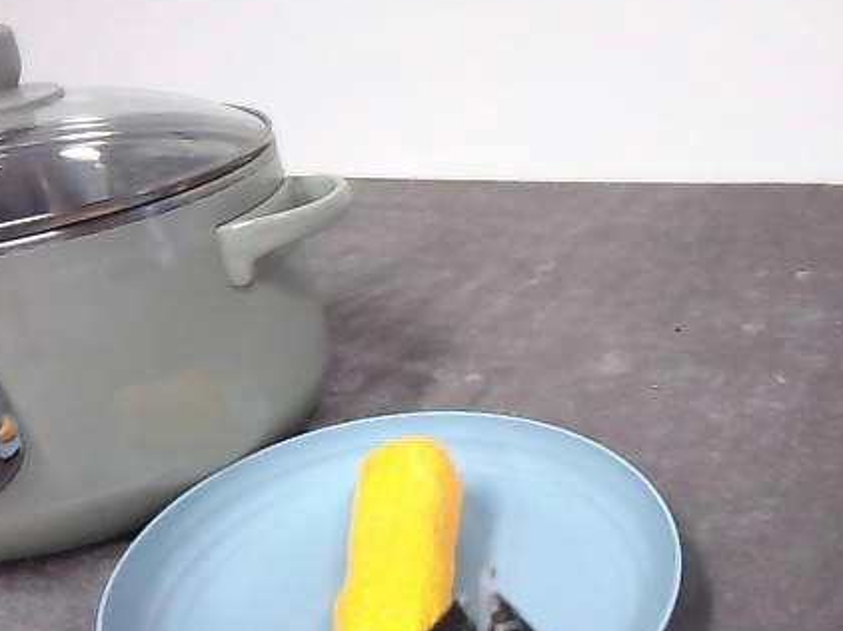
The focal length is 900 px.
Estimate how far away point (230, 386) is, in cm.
37.1
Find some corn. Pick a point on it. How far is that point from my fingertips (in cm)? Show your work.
Where the fingertips would meet: at (480, 620), depth ~ 13.4 cm
Corn: at (396, 566), depth ~ 29.8 cm
Ahead = object depth - fingertip depth = 29.8 - 13.4 = 16.4 cm
Right of the fingertips ~ -2.8 cm
Down from the fingertips ~ 1.4 cm
Distance = sqrt(ahead**2 + right**2 + down**2) = sqrt(16.4**2 + (-2.8)**2 + 1.4**2) = 16.7 cm
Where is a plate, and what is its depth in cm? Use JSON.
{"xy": [586, 520], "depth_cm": 35.7}
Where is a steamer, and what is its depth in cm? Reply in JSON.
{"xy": [88, 352], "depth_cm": 32.6}
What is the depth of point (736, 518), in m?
0.359
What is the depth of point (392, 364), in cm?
51.1
